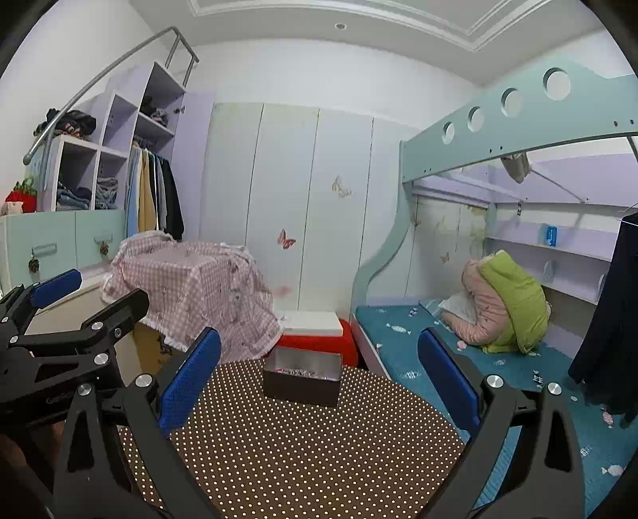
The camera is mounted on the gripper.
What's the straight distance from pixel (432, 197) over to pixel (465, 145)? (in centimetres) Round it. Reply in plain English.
The segment joining pixel (432, 197) and pixel (465, 145) has a length of 84 centimetres.

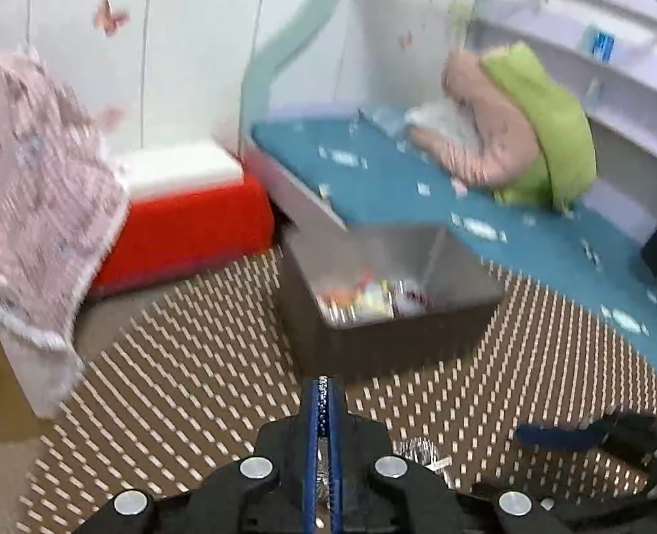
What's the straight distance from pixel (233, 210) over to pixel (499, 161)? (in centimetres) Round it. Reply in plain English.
The segment joining pixel (233, 210) and pixel (499, 161) has a length of 89 centimetres.

